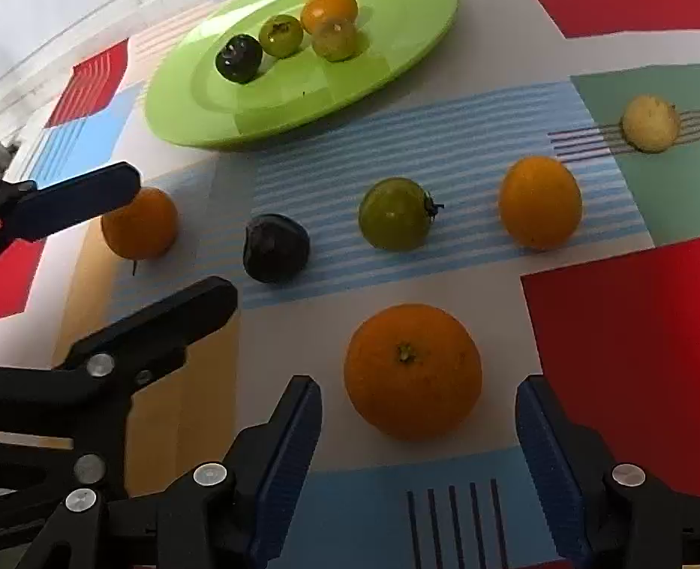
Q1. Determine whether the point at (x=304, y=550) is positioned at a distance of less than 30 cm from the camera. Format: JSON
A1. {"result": true}

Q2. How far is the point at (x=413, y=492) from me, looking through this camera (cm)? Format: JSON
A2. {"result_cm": 13.4}

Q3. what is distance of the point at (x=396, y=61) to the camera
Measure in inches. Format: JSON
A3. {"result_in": 8.4}

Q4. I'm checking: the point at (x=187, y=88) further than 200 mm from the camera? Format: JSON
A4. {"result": true}

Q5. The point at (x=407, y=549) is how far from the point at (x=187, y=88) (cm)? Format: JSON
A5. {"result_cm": 29.3}

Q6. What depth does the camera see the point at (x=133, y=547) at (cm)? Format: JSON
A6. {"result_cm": 7.0}

